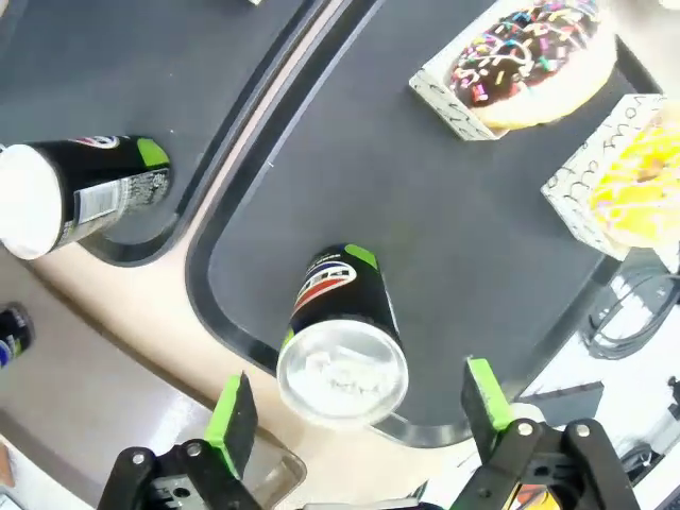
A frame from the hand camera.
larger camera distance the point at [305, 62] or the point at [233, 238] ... point at [233, 238]
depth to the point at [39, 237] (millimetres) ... 130
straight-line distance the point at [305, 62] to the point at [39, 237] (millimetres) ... 175
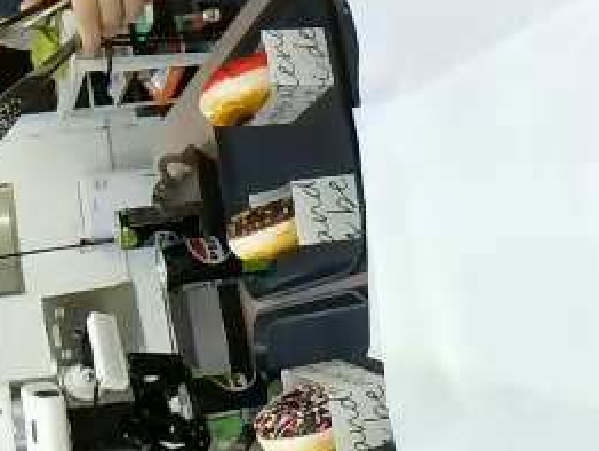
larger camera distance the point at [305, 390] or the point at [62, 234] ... point at [62, 234]
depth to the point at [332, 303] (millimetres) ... 736
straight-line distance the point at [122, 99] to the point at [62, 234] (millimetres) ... 855
